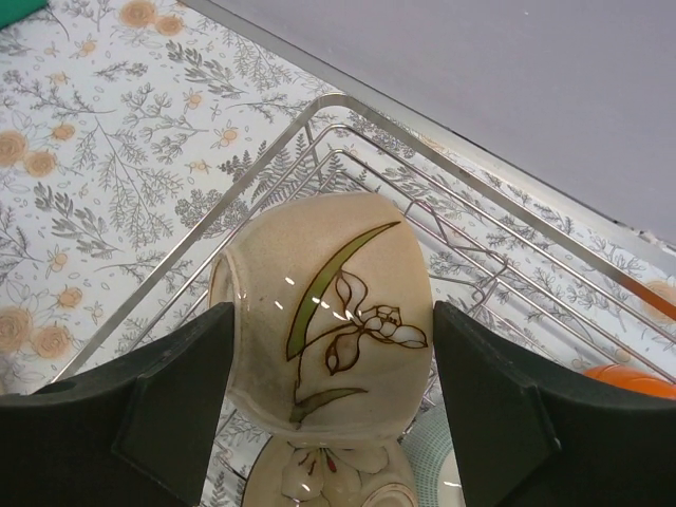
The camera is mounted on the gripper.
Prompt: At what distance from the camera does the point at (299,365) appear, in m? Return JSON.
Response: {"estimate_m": 0.141}

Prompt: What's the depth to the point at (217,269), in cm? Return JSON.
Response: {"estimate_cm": 15.7}

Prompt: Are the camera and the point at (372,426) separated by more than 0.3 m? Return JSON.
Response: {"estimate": false}

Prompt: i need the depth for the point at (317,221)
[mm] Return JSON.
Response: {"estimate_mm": 152}

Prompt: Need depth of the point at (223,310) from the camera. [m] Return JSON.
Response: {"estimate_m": 0.134}

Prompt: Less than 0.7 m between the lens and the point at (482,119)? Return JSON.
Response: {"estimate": true}

